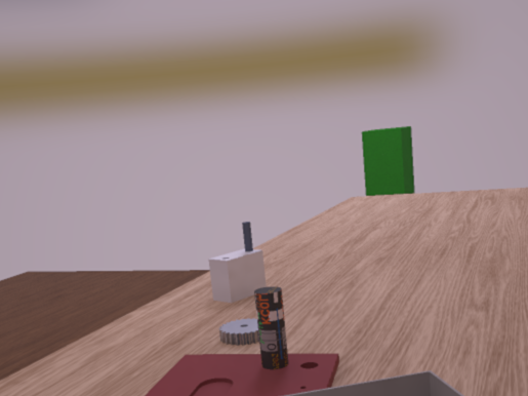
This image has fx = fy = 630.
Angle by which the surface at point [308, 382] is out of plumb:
89 degrees
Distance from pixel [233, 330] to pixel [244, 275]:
16.9 centimetres
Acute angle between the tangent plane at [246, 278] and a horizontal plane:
90 degrees
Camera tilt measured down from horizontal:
6 degrees
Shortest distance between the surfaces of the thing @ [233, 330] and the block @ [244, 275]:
11.2 centimetres
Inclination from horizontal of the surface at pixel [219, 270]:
90 degrees
